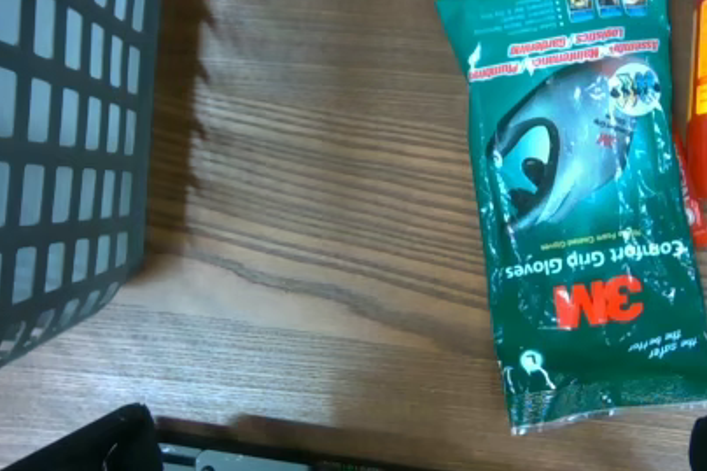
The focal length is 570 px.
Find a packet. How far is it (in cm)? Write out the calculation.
Pixel: (557, 30)
Edge pixels: (477, 208), (679, 174)
Size in pixels = √((679 − 477)² + (208 − 174)²) = 205 px
Actual size ≈ 12.7 cm
Depth = focal length × actual size / size in pixels = 570 × 12.7 / 205 = 35.3 cm
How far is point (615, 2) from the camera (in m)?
0.339
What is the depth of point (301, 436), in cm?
39.4
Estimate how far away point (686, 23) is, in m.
0.374
